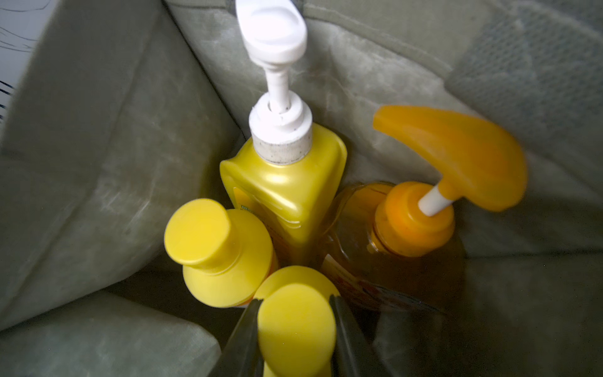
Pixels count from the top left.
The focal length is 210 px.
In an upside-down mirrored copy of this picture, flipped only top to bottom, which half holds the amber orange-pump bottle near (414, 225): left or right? Right
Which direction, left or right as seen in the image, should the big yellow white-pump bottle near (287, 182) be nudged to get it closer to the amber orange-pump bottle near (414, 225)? Right
